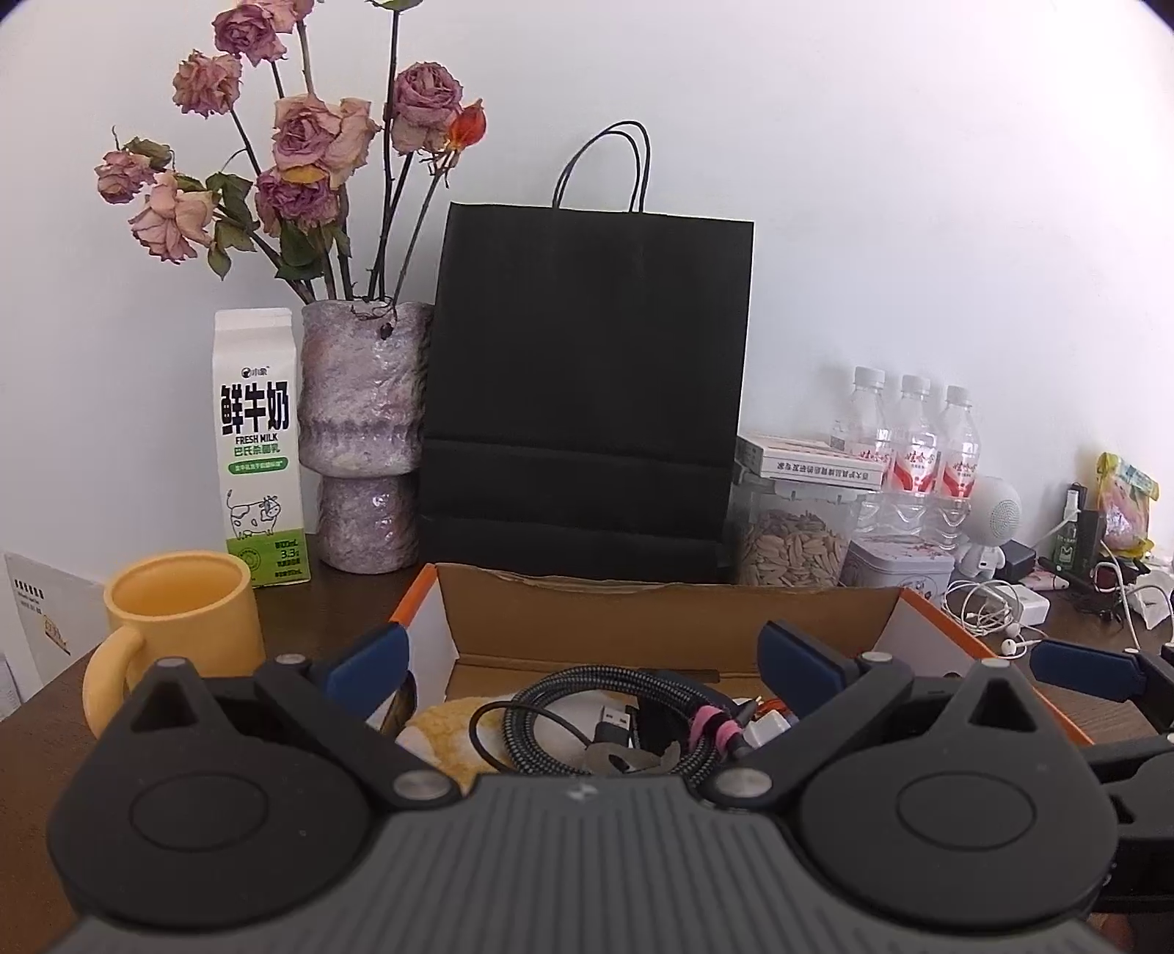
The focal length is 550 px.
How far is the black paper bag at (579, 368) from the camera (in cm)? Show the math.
Physical size: about 24.7 cm
Opposite edges: (430, 354), (739, 385)
Size in the image = sqrt((739 - 430)^2 + (385 - 354)^2) = 311 px
Distance from the camera = focal length * physical size / size in the image = 550 * 24.7 / 311 = 43.7 cm
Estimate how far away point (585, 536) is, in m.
0.447
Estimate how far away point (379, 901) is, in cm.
3.8
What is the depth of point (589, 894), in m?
0.042
